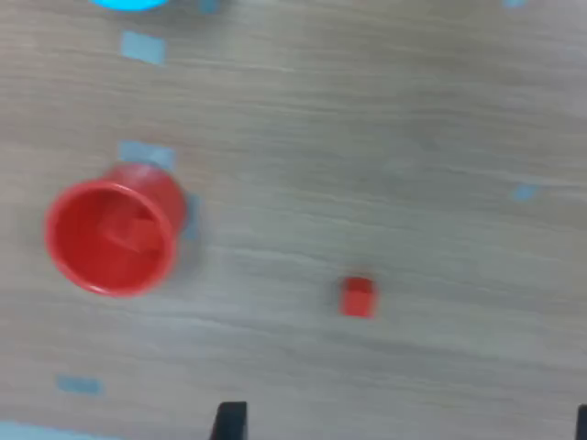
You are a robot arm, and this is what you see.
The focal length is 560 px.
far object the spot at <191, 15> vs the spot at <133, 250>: spot at <133, 250>
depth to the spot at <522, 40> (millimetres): 405
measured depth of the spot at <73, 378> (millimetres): 558
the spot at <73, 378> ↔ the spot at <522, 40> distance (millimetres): 498
